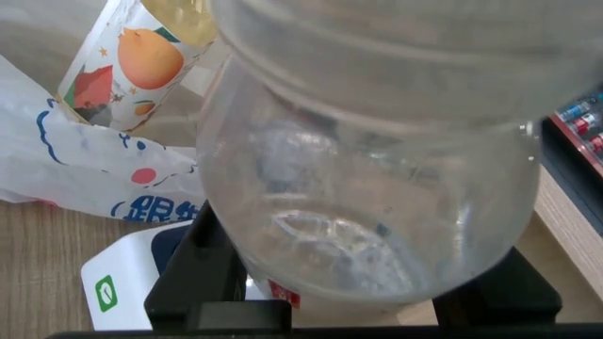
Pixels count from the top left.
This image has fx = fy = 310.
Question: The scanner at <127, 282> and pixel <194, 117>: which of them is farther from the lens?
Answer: pixel <194, 117>

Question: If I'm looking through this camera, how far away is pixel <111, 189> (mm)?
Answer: 184 mm

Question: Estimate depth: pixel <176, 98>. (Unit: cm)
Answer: 33.2 cm

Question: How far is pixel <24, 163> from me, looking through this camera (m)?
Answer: 0.152 m

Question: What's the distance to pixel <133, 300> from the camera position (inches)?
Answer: 6.3 in

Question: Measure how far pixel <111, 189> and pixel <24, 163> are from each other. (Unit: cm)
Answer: 4.3 cm

